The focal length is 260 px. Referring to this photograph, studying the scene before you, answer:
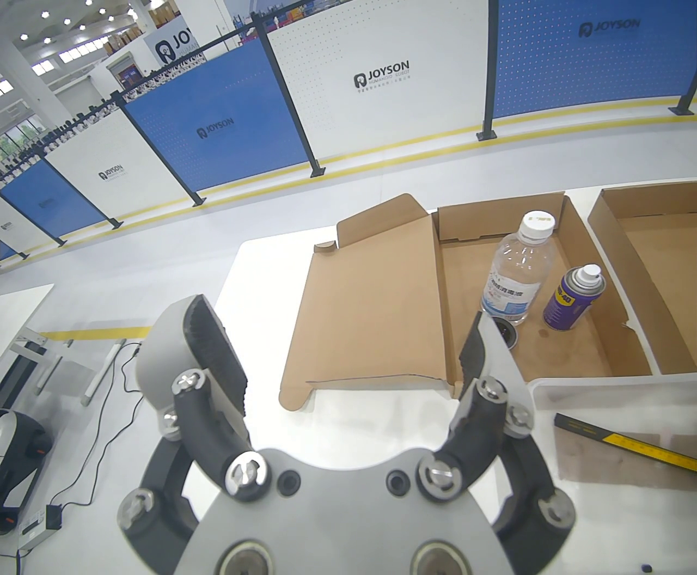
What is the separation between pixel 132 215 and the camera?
3.285 metres

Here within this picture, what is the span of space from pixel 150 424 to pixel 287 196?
198.3cm

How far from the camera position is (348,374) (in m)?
0.389

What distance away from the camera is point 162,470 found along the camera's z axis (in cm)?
7.3

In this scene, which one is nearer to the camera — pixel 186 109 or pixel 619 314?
pixel 619 314

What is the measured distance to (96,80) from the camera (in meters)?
2.016

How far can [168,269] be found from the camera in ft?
7.389

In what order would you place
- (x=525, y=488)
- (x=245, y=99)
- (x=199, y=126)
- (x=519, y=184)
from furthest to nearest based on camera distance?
(x=199, y=126)
(x=245, y=99)
(x=519, y=184)
(x=525, y=488)

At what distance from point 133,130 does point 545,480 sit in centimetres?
349.0

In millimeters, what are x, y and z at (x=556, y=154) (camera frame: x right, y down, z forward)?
(1475, -1003, 1703)

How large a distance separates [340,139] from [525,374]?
2.468 metres

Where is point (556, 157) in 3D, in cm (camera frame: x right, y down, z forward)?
(145.7, -97.1, 168.9)

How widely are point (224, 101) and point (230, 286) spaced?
7.544ft

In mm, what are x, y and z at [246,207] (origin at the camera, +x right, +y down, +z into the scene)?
(-934, -883, 2482)

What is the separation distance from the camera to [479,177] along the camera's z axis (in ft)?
5.867

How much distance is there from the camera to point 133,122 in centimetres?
226.0

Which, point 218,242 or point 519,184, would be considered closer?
point 519,184

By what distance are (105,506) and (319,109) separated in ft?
9.422

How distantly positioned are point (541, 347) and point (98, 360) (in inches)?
99.82

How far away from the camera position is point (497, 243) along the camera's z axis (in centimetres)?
47.1

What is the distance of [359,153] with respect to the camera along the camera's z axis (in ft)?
7.760

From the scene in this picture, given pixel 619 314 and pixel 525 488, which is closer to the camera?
pixel 525 488

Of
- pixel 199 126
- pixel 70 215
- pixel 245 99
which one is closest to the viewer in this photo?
pixel 245 99
